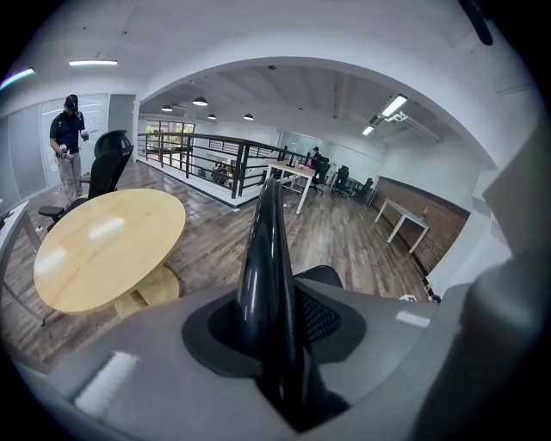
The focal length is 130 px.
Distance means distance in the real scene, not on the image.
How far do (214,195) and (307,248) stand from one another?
1.65 metres

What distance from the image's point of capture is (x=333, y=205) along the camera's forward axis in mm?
3407

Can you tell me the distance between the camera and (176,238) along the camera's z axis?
0.31 metres

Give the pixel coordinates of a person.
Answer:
[66,142]

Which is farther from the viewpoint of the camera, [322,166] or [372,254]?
[322,166]

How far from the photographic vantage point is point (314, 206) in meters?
2.94

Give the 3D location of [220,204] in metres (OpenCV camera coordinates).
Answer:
(-0.783, -0.205, 1.959)

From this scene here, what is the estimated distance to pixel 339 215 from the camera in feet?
9.28

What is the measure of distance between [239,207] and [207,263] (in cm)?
112.4

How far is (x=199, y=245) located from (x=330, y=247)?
1605 mm

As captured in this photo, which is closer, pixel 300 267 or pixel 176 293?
pixel 176 293

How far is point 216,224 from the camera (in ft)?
5.01

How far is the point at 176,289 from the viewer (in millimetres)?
533

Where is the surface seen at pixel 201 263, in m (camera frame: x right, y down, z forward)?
(-0.601, 0.402, 1.008)

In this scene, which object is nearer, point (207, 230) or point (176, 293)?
point (176, 293)

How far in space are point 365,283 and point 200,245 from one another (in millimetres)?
1855

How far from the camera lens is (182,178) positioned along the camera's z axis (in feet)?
7.55

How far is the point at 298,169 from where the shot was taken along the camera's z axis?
85.30 inches
